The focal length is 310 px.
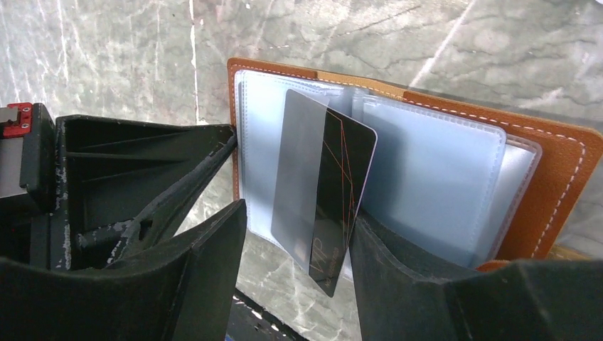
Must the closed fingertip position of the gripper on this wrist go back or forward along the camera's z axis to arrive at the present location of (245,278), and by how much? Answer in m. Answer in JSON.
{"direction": "forward", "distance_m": 0.088}

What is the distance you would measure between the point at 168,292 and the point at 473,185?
0.10 m

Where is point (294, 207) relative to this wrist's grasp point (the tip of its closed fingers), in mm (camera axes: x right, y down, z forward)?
(-1, 1, 8)

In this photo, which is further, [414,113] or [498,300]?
[414,113]

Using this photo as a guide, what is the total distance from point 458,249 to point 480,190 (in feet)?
0.09

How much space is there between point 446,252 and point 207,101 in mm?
156

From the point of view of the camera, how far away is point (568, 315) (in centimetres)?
2.9

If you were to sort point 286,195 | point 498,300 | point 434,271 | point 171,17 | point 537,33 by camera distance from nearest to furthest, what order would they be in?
point 498,300 < point 434,271 < point 537,33 < point 286,195 < point 171,17

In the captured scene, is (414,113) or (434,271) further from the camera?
(414,113)

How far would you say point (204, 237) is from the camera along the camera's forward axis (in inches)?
3.74

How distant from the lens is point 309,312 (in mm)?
206

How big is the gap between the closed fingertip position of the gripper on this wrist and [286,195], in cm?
1.3

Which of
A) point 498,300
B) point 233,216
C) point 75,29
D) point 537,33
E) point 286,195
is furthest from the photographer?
point 75,29

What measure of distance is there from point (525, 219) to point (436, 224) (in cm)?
3.0

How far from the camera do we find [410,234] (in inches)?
5.07

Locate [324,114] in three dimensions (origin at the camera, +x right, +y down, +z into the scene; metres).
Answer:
(0.007, -0.022, 0.128)

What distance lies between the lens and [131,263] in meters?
0.07

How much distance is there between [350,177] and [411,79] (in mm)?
45

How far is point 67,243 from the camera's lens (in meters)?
0.10

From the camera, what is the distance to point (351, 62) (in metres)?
0.13

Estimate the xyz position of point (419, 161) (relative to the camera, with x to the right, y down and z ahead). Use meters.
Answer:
(0.043, -0.003, 0.118)

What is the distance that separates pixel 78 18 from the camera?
0.25 metres

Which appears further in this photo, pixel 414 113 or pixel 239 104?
pixel 239 104

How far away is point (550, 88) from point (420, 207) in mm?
58

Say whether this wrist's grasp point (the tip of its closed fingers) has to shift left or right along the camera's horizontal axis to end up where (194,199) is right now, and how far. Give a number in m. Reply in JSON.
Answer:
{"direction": "left", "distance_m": 0.050}

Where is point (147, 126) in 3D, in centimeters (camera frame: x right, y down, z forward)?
(-8.0, -2.1, 15.4)

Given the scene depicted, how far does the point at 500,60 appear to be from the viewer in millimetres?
102
